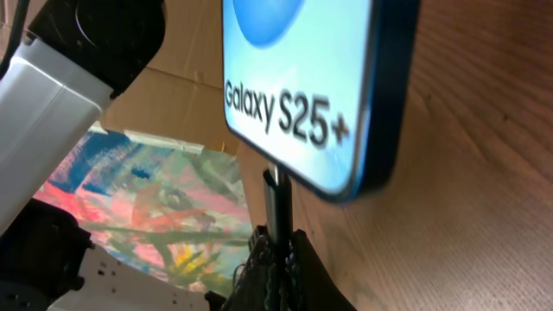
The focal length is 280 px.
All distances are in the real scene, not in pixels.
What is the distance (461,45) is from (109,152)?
0.922 m

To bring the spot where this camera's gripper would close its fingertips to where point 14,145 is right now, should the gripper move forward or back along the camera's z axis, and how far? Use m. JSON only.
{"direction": "forward", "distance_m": 0.081}

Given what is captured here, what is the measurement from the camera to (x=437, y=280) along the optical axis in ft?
0.881

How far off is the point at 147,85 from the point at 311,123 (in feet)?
2.634

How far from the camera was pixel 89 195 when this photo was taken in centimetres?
95.3

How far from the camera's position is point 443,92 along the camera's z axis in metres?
0.300

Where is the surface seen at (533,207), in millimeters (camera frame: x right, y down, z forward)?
(200, 42, 215)

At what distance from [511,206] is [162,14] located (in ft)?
0.969

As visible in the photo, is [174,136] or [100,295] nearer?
[100,295]

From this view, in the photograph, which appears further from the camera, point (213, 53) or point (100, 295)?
point (213, 53)

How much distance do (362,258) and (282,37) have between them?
35.5 centimetres

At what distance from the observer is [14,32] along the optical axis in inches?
8.19

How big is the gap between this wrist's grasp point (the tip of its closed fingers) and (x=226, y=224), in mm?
1154

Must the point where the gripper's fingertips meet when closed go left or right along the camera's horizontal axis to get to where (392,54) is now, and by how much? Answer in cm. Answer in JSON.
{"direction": "right", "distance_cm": 1.9}

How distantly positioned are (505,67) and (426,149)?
101mm

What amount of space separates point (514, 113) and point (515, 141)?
0.024 meters

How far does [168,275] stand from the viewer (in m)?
1.343

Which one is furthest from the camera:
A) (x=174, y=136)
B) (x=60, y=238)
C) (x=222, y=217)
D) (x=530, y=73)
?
(x=222, y=217)

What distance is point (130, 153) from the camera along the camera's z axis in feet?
2.910

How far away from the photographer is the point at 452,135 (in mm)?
283

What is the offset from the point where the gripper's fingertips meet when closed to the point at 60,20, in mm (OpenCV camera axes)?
(-115, -107, 55)

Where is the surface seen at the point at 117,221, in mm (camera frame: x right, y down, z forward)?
(-591, 256, 1054)

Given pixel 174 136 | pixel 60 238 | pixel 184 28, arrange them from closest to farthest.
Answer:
pixel 60 238, pixel 184 28, pixel 174 136

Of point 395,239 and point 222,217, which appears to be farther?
point 222,217

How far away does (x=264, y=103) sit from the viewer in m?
0.074

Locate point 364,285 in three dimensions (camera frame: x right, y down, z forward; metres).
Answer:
(0.112, 0.164, 0.347)

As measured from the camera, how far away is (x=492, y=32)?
266 millimetres
